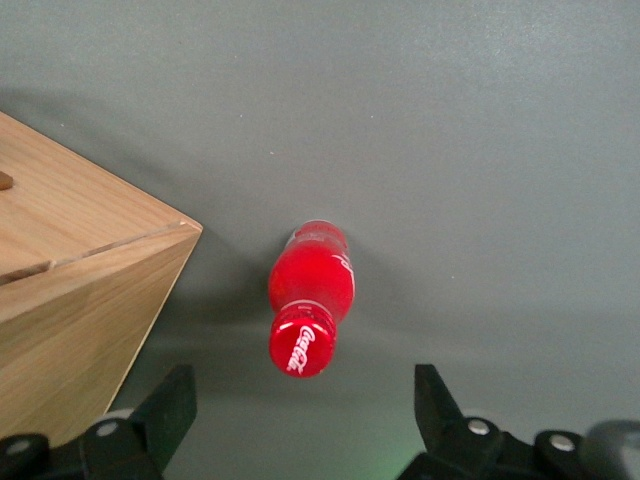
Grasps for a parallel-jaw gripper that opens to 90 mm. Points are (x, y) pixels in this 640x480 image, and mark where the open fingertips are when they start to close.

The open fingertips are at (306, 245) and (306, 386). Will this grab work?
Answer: Yes

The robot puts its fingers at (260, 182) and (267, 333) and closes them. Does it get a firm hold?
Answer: No

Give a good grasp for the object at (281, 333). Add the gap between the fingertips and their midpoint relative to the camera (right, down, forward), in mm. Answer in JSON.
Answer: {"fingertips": [[253, 313], [355, 324]], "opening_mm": 50, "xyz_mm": [-10, 39, 190]}

